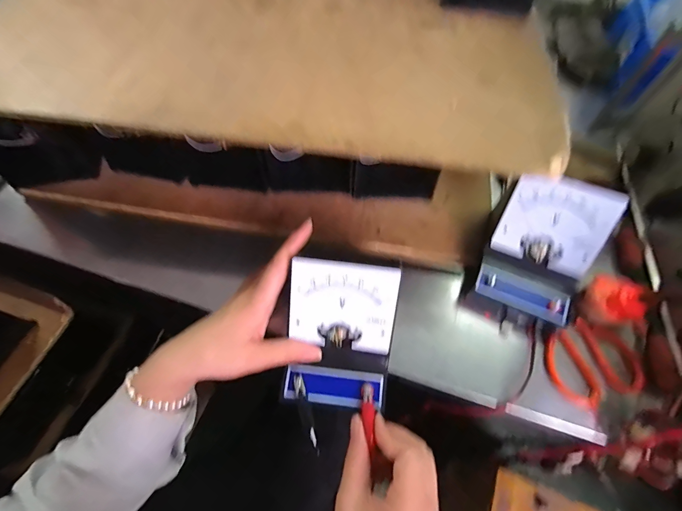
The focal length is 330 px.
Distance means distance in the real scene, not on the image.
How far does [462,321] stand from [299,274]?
0.188 metres

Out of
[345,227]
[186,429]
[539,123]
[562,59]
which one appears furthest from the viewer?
[562,59]

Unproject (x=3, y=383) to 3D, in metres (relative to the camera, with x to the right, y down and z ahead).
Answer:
(-0.376, 0.143, 0.366)

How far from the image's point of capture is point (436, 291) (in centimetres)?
36.6

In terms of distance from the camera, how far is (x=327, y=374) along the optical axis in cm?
30.7

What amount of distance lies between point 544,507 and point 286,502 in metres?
0.297

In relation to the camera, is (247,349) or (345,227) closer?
(247,349)

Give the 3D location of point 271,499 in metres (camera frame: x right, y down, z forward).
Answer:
(-0.086, 0.304, 0.408)

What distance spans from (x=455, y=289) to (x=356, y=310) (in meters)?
0.137

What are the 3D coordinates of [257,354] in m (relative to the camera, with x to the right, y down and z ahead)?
(-0.072, 0.085, 0.283)

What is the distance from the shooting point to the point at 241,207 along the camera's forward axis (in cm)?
40.5

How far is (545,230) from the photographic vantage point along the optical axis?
327 millimetres

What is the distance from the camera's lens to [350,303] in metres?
0.287

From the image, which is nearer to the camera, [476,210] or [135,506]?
[135,506]

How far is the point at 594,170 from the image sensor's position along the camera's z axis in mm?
440

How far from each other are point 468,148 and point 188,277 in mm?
439

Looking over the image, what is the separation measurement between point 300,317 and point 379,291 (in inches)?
2.95

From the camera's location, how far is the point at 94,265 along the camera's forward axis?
0.450 meters

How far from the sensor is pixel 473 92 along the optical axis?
0.297 m

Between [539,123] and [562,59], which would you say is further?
[562,59]

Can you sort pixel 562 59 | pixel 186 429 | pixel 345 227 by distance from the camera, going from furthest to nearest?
pixel 562 59, pixel 345 227, pixel 186 429

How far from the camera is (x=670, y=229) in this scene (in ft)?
1.138

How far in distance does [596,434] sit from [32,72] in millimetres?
591
